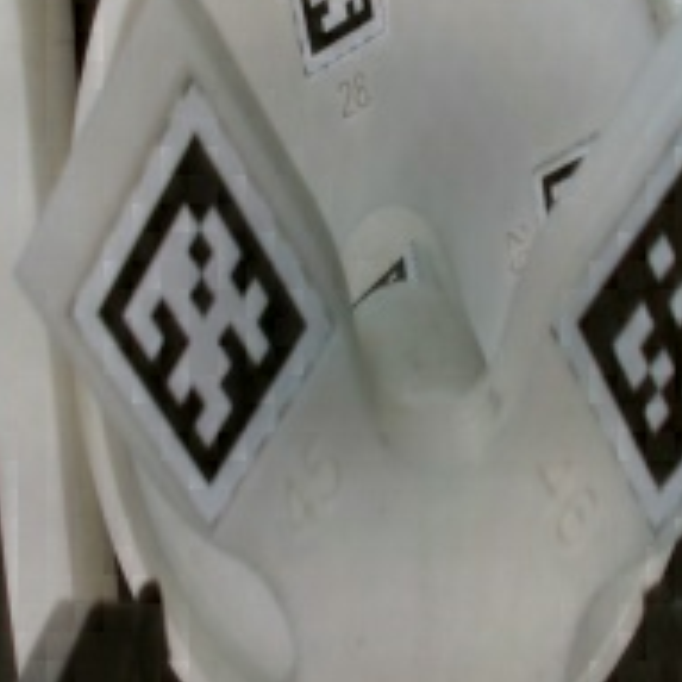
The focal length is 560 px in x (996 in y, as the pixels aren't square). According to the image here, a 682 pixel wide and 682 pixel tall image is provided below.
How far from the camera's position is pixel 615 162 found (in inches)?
2.80

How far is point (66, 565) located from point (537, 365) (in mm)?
159

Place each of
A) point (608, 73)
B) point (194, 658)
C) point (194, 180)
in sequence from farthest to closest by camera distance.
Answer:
point (194, 658) > point (608, 73) > point (194, 180)

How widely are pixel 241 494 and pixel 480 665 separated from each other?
1.48 inches

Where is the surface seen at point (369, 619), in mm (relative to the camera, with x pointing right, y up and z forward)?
(4, -23, 82)

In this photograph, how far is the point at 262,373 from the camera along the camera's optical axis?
75 millimetres

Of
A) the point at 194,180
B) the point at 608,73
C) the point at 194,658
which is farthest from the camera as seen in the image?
the point at 194,658

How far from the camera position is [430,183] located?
0.181 m

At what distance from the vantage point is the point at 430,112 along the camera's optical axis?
0.177 m

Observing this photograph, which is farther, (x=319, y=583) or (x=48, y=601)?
(x=48, y=601)

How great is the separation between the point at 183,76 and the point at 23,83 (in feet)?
0.370

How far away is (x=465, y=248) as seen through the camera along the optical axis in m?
0.184

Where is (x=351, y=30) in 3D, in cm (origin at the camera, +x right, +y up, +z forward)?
(0.3, 5.4, 17.4)

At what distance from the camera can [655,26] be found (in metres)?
0.169

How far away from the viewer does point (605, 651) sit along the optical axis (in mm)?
189

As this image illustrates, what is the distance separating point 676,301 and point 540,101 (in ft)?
0.370

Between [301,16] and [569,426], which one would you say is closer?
[569,426]

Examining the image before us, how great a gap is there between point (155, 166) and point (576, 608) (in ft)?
0.219

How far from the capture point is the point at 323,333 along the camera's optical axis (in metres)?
0.074

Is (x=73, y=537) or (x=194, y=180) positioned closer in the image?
(x=194, y=180)

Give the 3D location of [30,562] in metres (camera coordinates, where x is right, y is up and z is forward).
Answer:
(-0.096, -0.039, 0.180)

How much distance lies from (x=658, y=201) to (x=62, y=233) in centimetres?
7.4

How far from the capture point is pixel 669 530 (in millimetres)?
78
